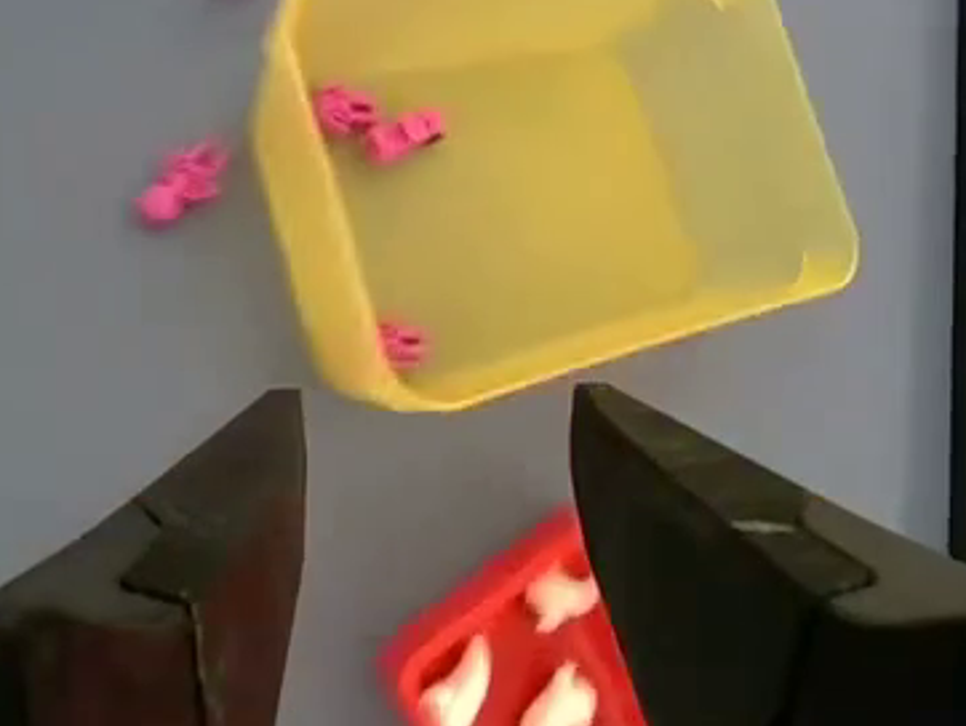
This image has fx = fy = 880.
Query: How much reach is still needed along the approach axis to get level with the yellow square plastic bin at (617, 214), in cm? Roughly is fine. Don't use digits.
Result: Twenty-three centimetres.
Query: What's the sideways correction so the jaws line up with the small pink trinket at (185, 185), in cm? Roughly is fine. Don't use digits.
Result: Left six centimetres.
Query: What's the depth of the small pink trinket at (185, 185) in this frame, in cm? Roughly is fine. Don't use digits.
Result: Twenty-seven centimetres.
